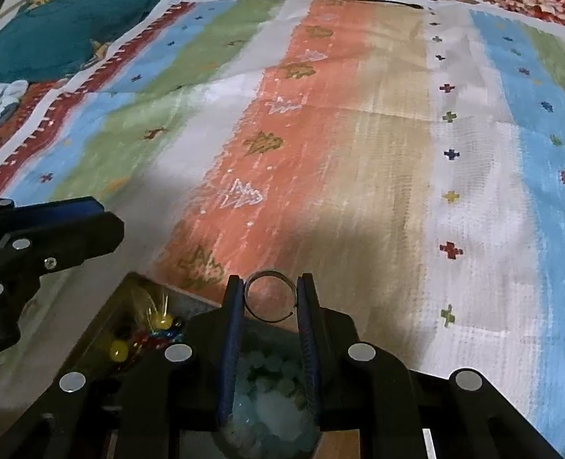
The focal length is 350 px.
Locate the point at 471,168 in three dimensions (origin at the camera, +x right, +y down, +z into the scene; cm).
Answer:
(18.2, -5.6, 29.6)

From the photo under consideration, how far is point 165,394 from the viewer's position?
66 millimetres

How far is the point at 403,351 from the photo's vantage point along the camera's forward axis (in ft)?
0.696

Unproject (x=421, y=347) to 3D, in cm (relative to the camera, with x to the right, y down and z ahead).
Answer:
(9.2, 8.0, 21.1)

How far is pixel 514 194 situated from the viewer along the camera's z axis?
27.2 cm

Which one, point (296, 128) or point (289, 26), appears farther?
point (289, 26)

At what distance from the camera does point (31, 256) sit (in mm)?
96

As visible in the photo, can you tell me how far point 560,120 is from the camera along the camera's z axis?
0.316m

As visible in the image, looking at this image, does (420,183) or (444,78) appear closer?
(420,183)

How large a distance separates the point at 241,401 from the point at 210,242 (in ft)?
0.440

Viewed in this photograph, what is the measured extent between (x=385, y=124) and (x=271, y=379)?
0.275 metres

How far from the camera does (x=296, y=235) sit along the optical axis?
281 millimetres

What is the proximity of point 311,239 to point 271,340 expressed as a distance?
106mm

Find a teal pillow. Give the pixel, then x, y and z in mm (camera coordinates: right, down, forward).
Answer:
[73, 4], at (-488, -514, 575)

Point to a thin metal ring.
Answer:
[271,282]

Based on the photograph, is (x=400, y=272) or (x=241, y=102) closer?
(x=400, y=272)

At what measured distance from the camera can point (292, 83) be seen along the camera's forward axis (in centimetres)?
40.6

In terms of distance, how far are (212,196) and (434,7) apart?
0.587 meters

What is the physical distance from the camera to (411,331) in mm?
220
